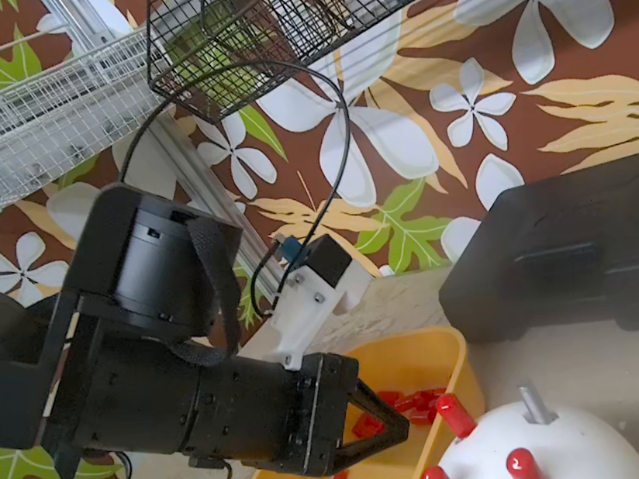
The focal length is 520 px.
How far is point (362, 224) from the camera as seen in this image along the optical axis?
773mm

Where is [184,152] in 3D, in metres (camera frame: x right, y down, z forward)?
(-0.191, -0.118, 0.894)

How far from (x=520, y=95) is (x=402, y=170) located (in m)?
0.19

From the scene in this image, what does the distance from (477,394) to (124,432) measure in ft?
0.80

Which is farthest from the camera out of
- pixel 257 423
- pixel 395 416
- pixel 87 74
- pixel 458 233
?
pixel 87 74

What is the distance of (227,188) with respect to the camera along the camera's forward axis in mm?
913

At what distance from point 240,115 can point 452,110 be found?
1.072 feet

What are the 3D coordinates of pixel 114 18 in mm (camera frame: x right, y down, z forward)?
(-257, -269, 826)

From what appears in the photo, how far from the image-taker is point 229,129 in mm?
825

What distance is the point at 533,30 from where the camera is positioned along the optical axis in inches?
19.07

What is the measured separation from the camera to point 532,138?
1.774 ft

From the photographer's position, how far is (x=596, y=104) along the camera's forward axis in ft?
1.57

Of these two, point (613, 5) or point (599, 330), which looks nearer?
point (599, 330)

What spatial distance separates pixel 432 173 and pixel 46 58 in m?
0.53

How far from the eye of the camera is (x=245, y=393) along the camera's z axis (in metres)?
0.30

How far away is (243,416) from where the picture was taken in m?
0.30

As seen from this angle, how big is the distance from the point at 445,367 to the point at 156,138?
24.12 inches

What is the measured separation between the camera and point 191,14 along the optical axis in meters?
0.70

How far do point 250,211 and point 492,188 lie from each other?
434 mm

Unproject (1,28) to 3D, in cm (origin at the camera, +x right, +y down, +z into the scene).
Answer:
(-37.4, -23.5, 79.8)

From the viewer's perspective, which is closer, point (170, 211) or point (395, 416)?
point (170, 211)

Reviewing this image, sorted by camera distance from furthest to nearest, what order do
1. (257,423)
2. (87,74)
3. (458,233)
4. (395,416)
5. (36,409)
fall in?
(87,74) → (458,233) → (395,416) → (257,423) → (36,409)

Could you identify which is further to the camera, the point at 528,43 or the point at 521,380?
the point at 528,43
